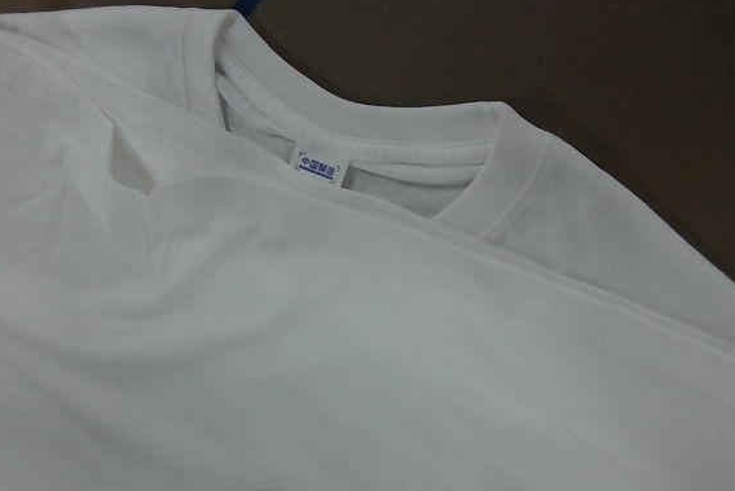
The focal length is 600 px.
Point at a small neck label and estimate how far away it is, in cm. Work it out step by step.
Location: (312, 161)
Edges: (293, 154), (345, 174)
Span in the image = √((345 - 293)² + (174 - 154)²) = 56 px
True span ≈ 2.9 cm
Depth = focal length × true span / span in the image = 600 × 2.9 / 56 = 31.1 cm
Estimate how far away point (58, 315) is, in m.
0.352
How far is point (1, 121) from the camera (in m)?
0.357
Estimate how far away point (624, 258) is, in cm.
26.4
